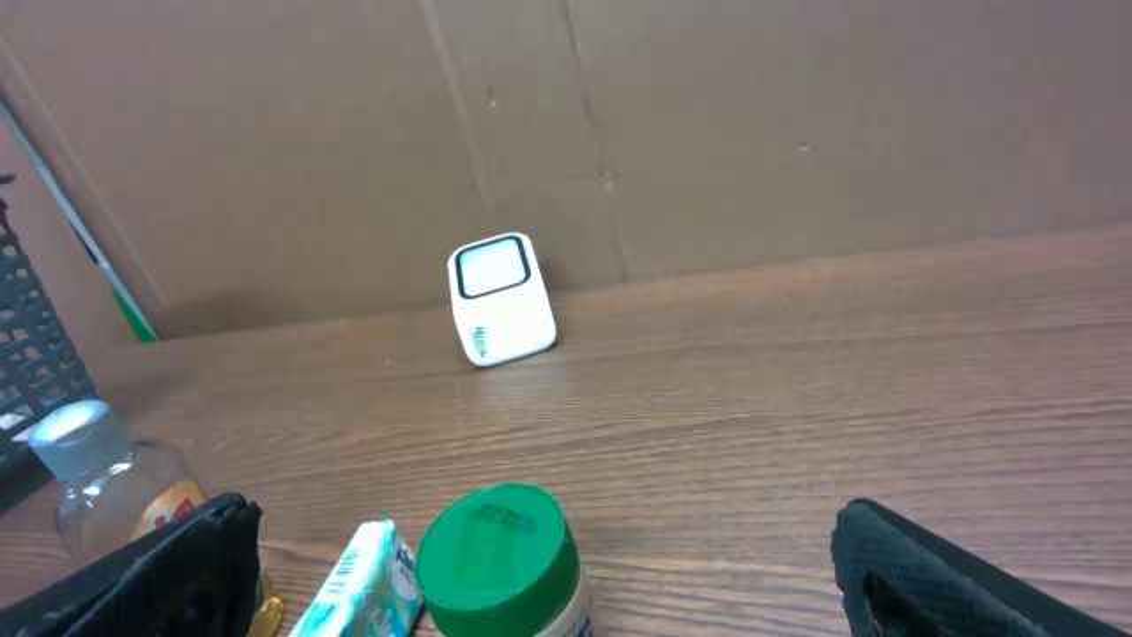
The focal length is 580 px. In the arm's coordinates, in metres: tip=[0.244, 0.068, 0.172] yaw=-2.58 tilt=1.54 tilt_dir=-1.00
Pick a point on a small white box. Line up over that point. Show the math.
Small white box: at (499, 299)
Where the gripper would land: below the picture
Offset right in the picture ≈ -0.096 m
Offset up in the picture ≈ 0.415 m
Picture right, in the arm's axes = (cos(yaw), sin(yaw)) = (cos(-2.58), sin(-2.58)) = (-0.846, -0.533)
Picture up, in the arm's axes = (-sin(yaw), cos(yaw)) = (0.533, -0.846)
Move = offset right * picture right + offset up * picture up = -0.096 * (-0.846, -0.533) + 0.415 * (0.533, -0.846) = (0.302, -0.300) m
New position = tip + move = (0.244, 0.068) + (0.302, -0.300) = (0.546, -0.232) m
Distance to move = sqrt(0.302^2 + (-0.300)^2) = 0.426 m
Already lined up (within 0.02 m)? 0.426 >= 0.02, so no
